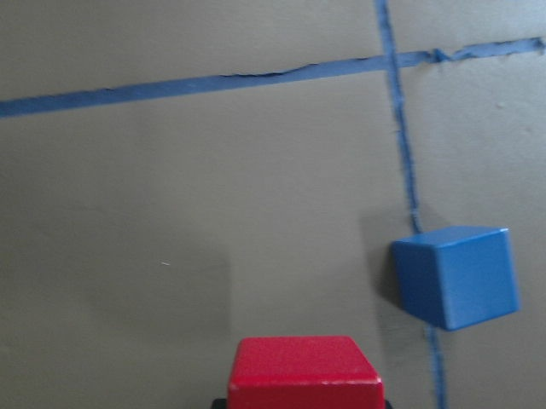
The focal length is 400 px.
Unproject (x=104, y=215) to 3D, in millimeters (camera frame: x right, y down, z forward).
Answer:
(-100, 5, 234)

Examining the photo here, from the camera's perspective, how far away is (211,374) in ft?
0.803

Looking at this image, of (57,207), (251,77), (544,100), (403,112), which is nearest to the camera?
(57,207)

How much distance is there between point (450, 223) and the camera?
0.279 metres

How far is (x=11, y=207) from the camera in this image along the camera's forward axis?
0.736 feet

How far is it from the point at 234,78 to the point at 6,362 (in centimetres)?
21.3

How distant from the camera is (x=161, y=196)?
0.241 metres

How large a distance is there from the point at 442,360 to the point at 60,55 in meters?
0.313

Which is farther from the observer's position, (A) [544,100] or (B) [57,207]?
(A) [544,100]

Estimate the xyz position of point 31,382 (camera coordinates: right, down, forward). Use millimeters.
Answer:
(-137, 100, 224)

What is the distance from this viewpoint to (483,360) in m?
0.281

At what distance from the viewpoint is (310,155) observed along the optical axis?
26.0 centimetres

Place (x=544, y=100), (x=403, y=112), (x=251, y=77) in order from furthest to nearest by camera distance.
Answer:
(x=544, y=100) → (x=403, y=112) → (x=251, y=77)

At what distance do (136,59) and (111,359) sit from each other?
7.07 inches

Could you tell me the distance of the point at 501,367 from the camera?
11.17 inches

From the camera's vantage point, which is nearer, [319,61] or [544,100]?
[319,61]

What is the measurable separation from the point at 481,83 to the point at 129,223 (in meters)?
0.261

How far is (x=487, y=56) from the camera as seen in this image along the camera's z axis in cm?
28.8

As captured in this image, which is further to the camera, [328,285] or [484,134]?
[484,134]

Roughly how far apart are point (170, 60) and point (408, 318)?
22.9 cm

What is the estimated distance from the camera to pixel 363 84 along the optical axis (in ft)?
0.879

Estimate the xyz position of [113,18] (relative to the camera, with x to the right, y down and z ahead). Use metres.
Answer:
(-0.096, -0.113, 0.238)

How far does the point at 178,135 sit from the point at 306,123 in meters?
0.082
